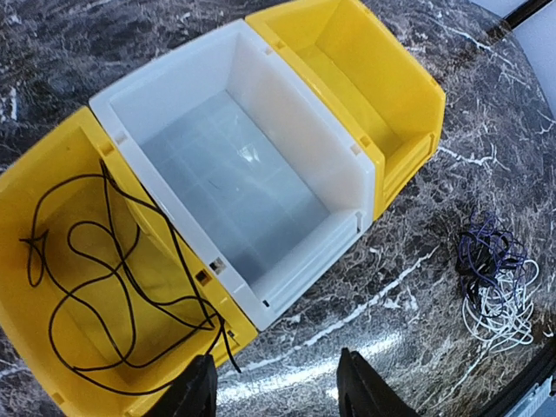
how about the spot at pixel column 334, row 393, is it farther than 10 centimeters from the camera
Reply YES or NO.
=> YES
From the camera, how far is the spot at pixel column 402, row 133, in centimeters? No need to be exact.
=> 28 centimeters
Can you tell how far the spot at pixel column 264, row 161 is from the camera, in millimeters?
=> 248 millimeters
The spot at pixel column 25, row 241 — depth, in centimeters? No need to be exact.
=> 18 centimeters
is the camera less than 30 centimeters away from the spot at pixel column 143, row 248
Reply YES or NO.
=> YES
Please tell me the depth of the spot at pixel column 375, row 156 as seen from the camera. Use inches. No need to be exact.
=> 7 inches
